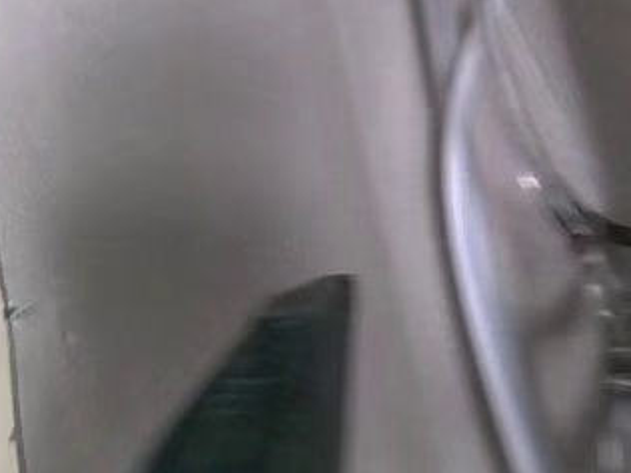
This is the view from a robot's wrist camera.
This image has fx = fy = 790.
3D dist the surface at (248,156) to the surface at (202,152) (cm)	0.7
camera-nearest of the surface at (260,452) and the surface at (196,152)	surface at (260,452)
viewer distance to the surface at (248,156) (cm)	13.5
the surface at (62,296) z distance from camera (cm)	12.7
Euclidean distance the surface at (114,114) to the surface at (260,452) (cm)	8.0
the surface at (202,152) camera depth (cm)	13.4
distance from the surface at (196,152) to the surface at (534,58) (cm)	5.8
